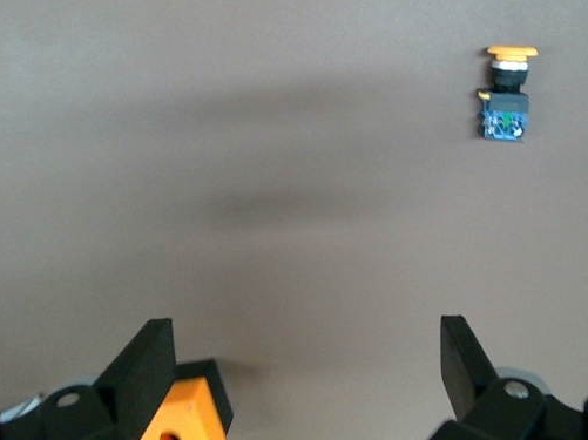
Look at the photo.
(1) to get to the button at (507, 97), which way does the gripper go and how far on each axis
Use centimeters. No need to be exact.
Solution: right: 15, up: 9 and forward: 22
